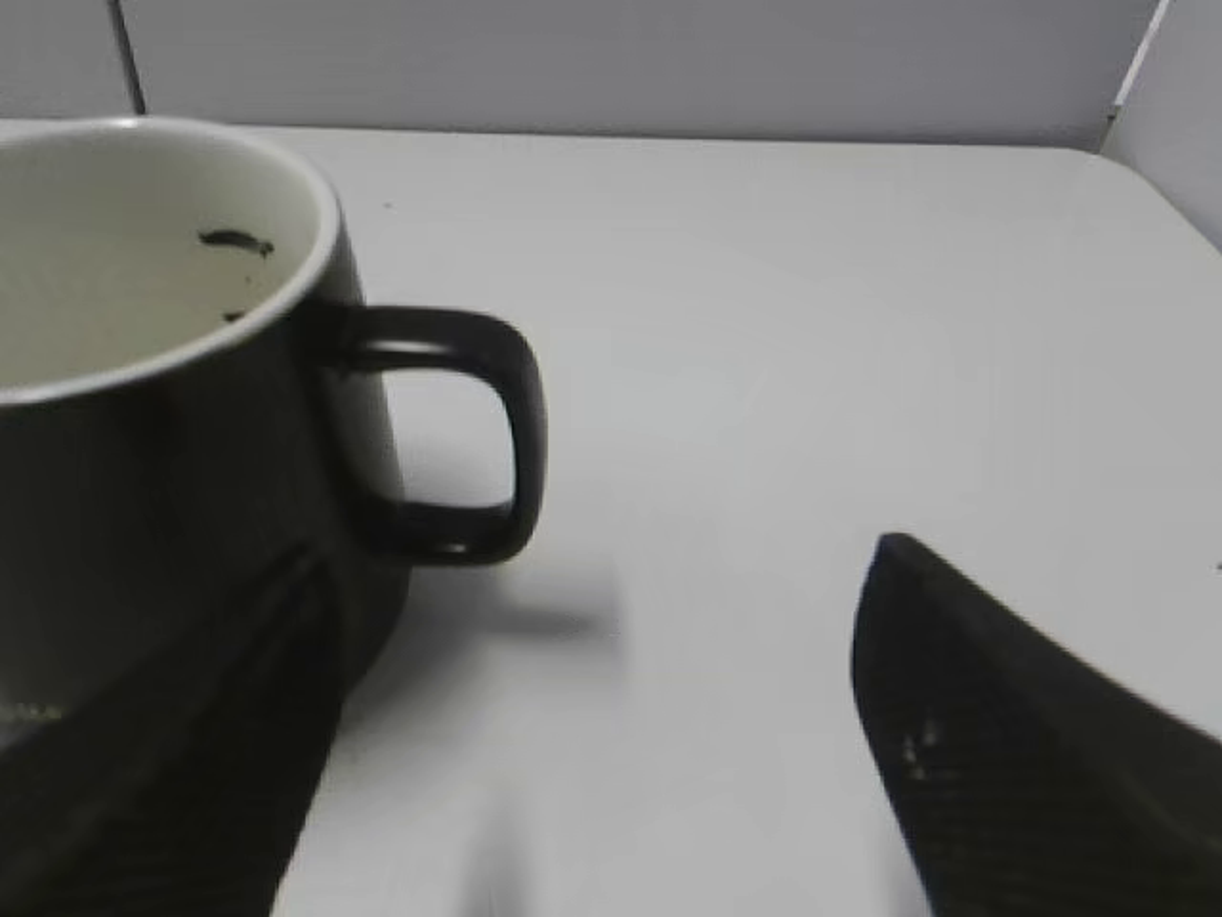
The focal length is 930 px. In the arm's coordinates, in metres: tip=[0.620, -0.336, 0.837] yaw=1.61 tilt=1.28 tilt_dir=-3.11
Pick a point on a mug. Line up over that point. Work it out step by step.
Mug: at (155, 480)
Where the gripper would land: (591, 840)
Error right in the image ≈ -0.059 m
Error up in the image ≈ 0.016 m
Image right, in the arm's axes = (cos(yaw), sin(yaw)) = (cos(1.61), sin(1.61)) = (-0.039, 0.999)
Image up, in the arm's axes = (-sin(yaw), cos(yaw)) = (-0.999, -0.039)
Move = error right * image right + error up * image up = -0.059 * (-0.039, 0.999) + 0.016 * (-0.999, -0.039) = (-0.014, -0.060) m
Target = tip + move = (0.620, -0.336) + (-0.014, -0.060) = (0.606, -0.396) m
Distance to move = sqrt((-0.014)^2 + (-0.060)^2) = 0.062 m
Lined up already (within 0.02 m)? 0.062 >= 0.02, so no
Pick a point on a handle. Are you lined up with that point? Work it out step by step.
Handle: at (461, 430)
Where the gripper would land: (591, 840)
Error right in the image ≈ -0.032 m
Error up in the image ≈ 0.100 m
Image right, in the arm's axes = (cos(yaw), sin(yaw)) = (cos(1.61), sin(1.61)) = (-0.039, 0.999)
Image up, in the arm's axes = (-sin(yaw), cos(yaw)) = (-0.999, -0.039)
Move = error right * image right + error up * image up = -0.032 * (-0.039, 0.999) + 0.100 * (-0.999, -0.039) = (-0.099, -0.036) m
Target = tip + move = (0.620, -0.336) + (-0.099, -0.036) = (0.521, -0.372) m
Distance to move = sqrt((-0.099)^2 + (-0.036)^2) = 0.105 m
Lined up (within 0.02 m)? 0.105 >= 0.02, so no
